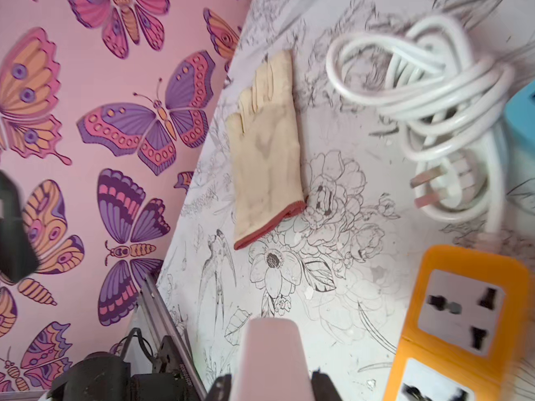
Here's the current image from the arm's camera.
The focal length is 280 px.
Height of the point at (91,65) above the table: 20.7 centimeters.
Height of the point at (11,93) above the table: 29.5 centimeters.
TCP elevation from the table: 13.4 centimeters.
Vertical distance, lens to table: 20.5 centimeters.
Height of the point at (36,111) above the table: 26.1 centimeters.
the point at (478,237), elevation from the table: 0.0 centimeters.
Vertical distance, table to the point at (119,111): 14.7 centimeters.
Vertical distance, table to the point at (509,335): 3.0 centimeters.
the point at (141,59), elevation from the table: 13.9 centimeters.
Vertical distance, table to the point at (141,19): 15.7 centimeters.
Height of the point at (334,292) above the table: 0.0 centimeters.
